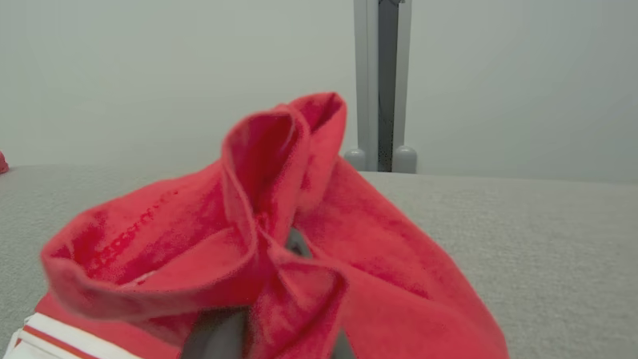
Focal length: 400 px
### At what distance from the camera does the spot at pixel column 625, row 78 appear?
59.0 centimetres

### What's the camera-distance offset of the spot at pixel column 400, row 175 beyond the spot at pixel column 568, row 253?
13.8 centimetres

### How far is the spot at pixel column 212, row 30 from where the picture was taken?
67.1 centimetres

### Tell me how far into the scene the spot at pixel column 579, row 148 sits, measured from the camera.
64.9 centimetres

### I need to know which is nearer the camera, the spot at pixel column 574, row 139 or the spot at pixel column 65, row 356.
The spot at pixel column 65, row 356

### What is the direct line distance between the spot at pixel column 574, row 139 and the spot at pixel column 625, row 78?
10.1 centimetres

